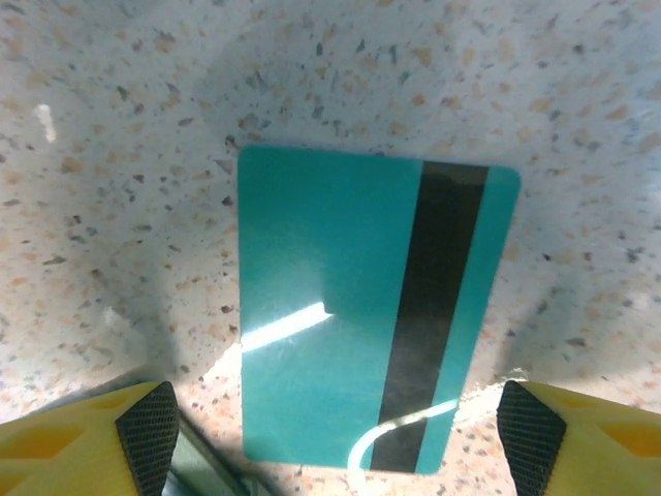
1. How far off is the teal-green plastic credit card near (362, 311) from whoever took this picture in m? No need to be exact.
0.09
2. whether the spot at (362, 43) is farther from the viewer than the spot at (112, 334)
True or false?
false
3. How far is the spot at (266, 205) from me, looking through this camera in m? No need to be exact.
0.08
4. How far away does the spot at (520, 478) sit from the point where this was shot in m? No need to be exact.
0.08
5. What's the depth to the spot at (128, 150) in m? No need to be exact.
0.08
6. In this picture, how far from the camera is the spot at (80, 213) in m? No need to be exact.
0.08
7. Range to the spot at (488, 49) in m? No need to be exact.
0.07
